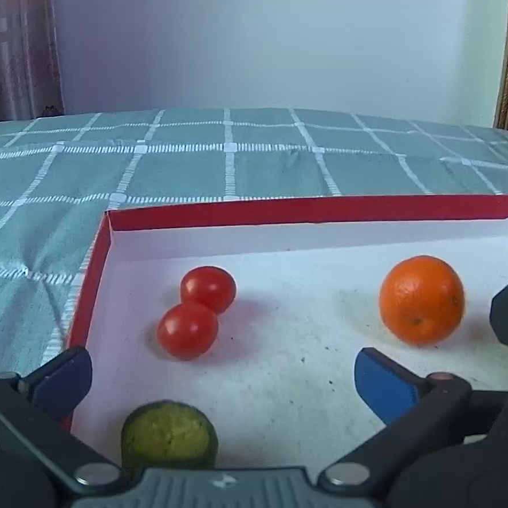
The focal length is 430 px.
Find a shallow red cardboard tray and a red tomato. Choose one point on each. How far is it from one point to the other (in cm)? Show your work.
Shallow red cardboard tray: pixel (310, 264), depth ≈ 25.4 cm
Red tomato: pixel (208, 284), depth ≈ 20.4 cm
Difference across the image ≈ 6.0 cm
Depth difference = 25.4 − 20.4 = 5.0 cm
Distance = √(difference across the image² + depth difference²) = √(6.0² + 5.0²) = 7.8 cm
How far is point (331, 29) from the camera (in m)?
0.930
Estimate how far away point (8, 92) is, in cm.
101.3
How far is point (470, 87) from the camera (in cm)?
89.3
